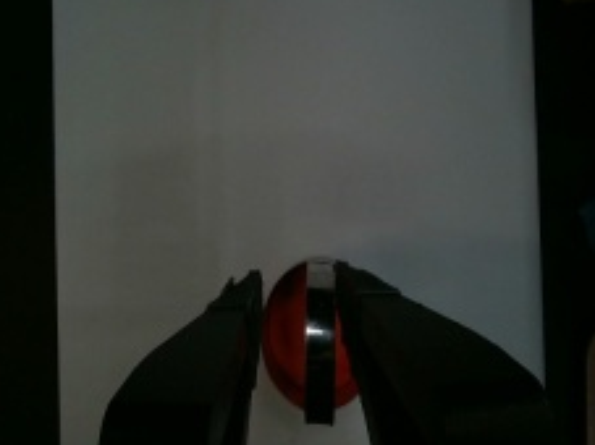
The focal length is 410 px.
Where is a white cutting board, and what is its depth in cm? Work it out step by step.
Pixel: (239, 87)
Edge pixels: (59, 203), (536, 194)
Apparent size = sqrt((536 - 59)^2 + (203 - 194)^2) = 477 px
True size: about 25.8 cm
Distance = focal length * true size / apparent size = 410 * 25.8 / 477 = 22.2 cm
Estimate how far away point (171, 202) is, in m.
0.227
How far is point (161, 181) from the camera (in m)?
0.227
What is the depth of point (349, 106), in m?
0.218
